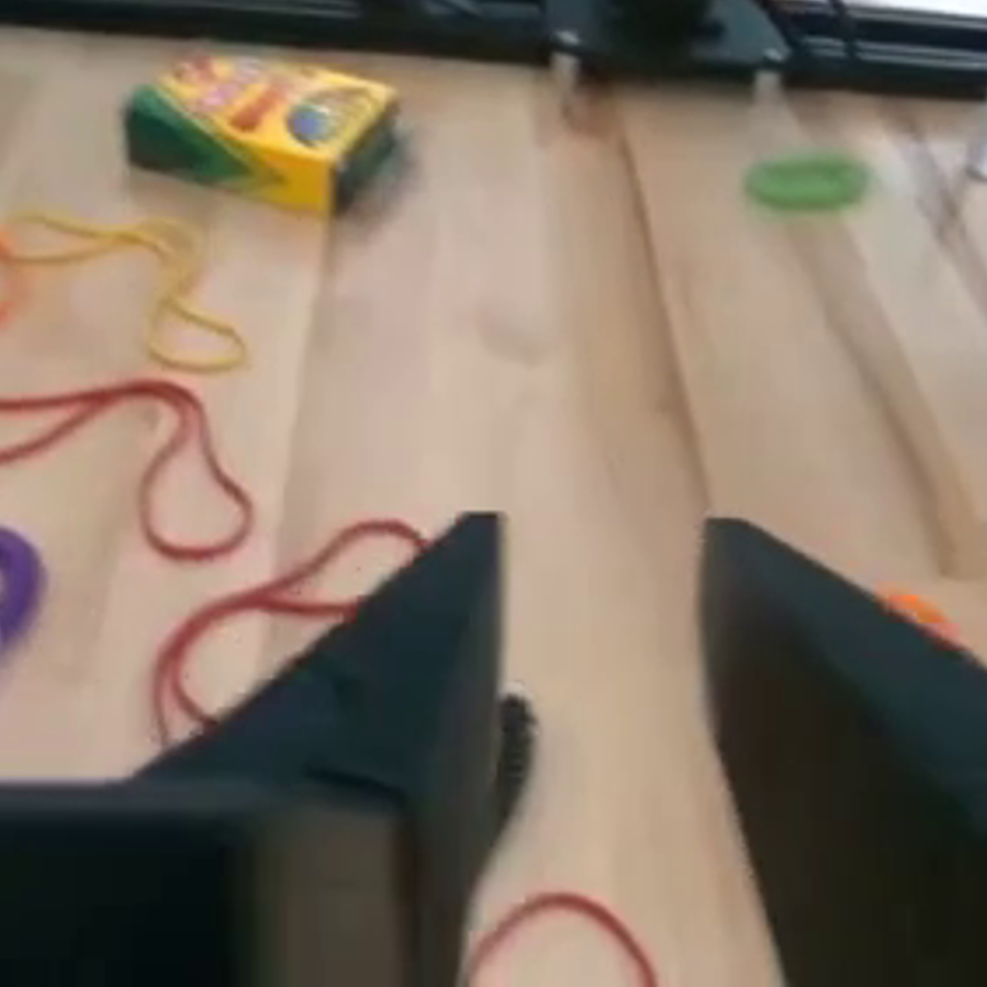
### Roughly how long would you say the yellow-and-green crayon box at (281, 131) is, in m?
My estimate is 0.109m.

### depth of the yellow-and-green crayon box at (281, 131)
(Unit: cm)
Maybe 47.3cm.

